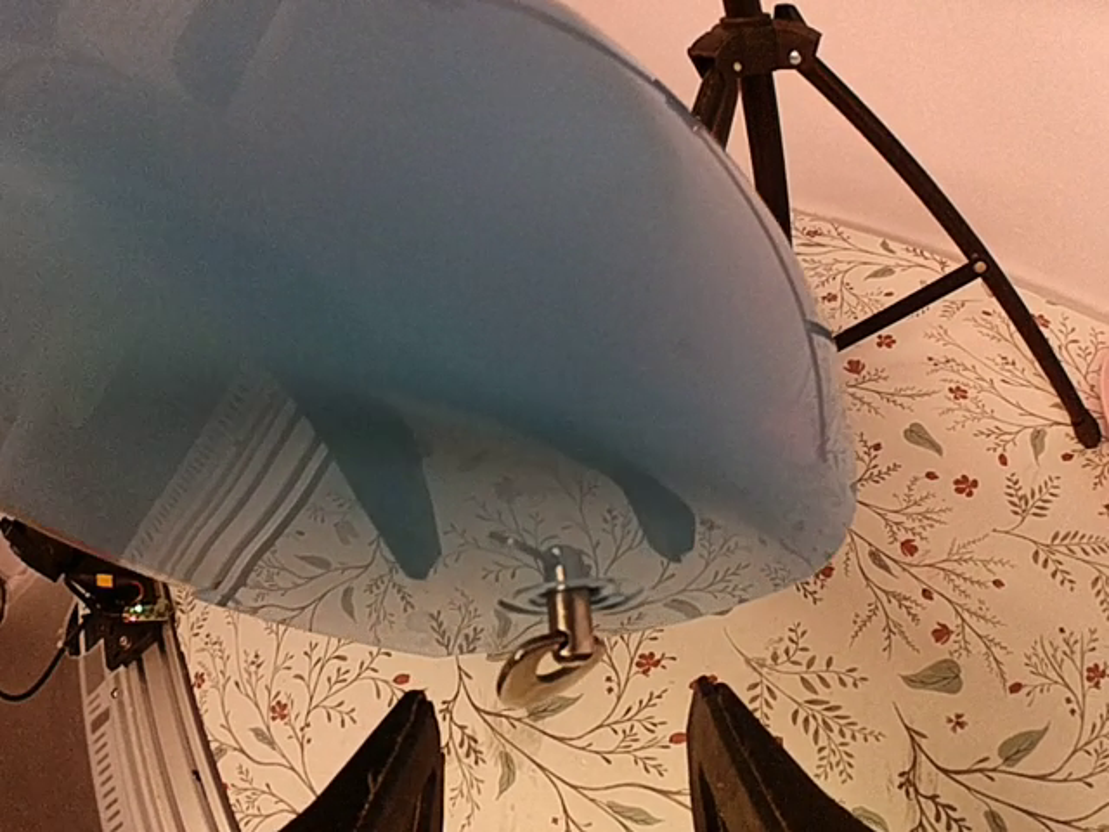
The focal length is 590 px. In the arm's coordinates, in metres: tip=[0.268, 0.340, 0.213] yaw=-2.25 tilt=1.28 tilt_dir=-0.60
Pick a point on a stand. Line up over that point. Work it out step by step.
Stand: at (752, 44)
Going straight down, the gripper lands at: (686, 830)
Error right in the picture ≈ 0.113 m
Error up in the picture ≈ 0.255 m
Picture right, in the arm's axes = (cos(yaw), sin(yaw)) = (cos(-2.25), sin(-2.25)) = (-0.628, -0.778)
Picture up, in the arm's axes = (-sin(yaw), cos(yaw)) = (0.778, -0.628)
Move = error right × picture right + error up × picture up = 0.113 × (-0.628, -0.778) + 0.255 × (0.778, -0.628) = (0.127, -0.248) m
New position = tip + move = (0.268, 0.340) + (0.127, -0.248) = (0.395, 0.092) m
Distance to move = √(0.127² + (-0.248)²) = 0.279 m
Lined up before the move (within 0.02 m)? 0.279 ≥ 0.02, so no
